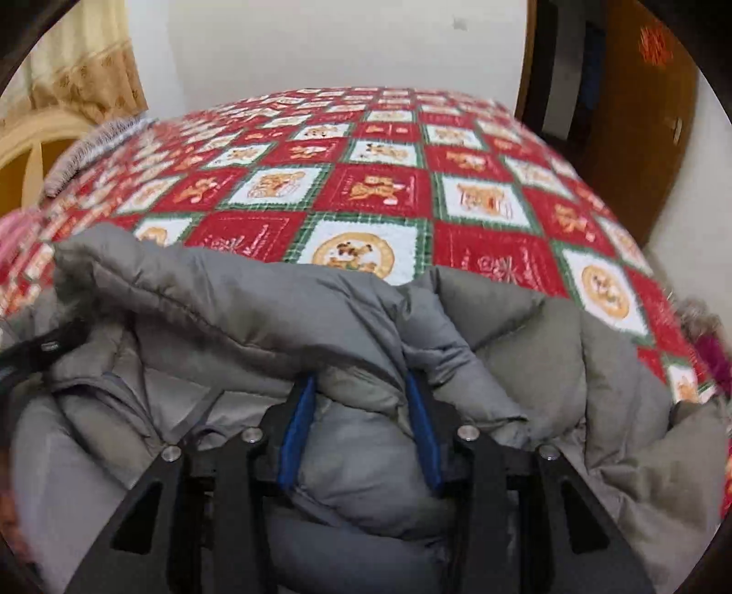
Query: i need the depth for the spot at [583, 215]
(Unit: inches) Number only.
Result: 8.5
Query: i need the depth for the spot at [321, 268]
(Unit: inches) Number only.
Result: 4.9
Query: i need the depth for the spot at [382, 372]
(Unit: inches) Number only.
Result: 4.2
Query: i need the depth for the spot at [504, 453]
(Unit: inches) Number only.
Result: 2.7
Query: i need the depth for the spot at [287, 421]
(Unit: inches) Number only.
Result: 3.2
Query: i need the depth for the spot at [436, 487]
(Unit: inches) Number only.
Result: 2.4
